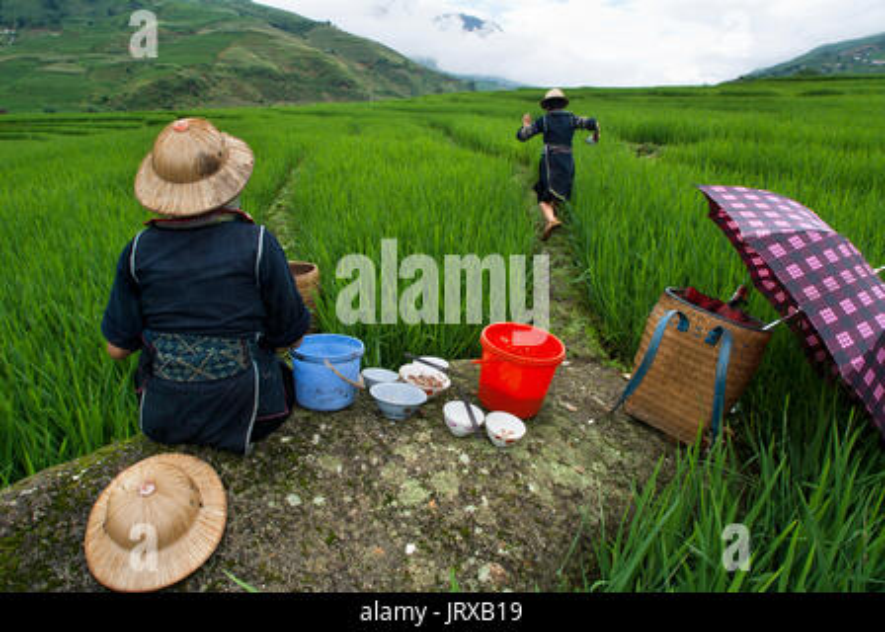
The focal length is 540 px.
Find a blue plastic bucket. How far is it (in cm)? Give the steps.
Position in the image: (321, 376)
Opposite edges: (313, 409), (338, 336)
Size in the image = √((338 − 313)² + (409 − 336)²) = 77 px
Actual size ≈ 23.8 cm
Depth = focal length × actual size ÷ size in the image = 540 × 23.8 ÷ 77 = 166.9 cm
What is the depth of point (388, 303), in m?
2.17
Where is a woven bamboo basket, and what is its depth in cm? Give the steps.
Position in the image: (692, 370)
Opposite edges: (652, 425), (725, 318)
Size in the image = √((725 − 652)² + (425 − 318)²) = 130 px
Actual size ≈ 40.6 cm
Depth = focal length × actual size ÷ size in the image = 540 × 40.6 ÷ 130 = 168.6 cm
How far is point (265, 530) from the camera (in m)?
1.30
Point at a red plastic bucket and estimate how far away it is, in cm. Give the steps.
Position in the image: (518, 368)
Opposite edges: (508, 411), (526, 324)
Size in the image = √((526 − 508)² + (411 − 324)²) = 89 px
Actual size ≈ 28.3 cm
Depth = focal length × actual size ÷ size in the image = 540 × 28.3 ÷ 89 = 171.7 cm
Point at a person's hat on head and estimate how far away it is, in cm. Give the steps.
Position in the image: (192, 170)
Opposite edges: (135, 192), (249, 149)
Size in the image = √((249 − 135)² + (192 − 149)²) = 122 px
Actual size ≈ 29.8 cm
Depth = focal length × actual size ÷ size in the image = 540 × 29.8 ÷ 122 = 131.9 cm
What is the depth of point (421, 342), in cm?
212.9
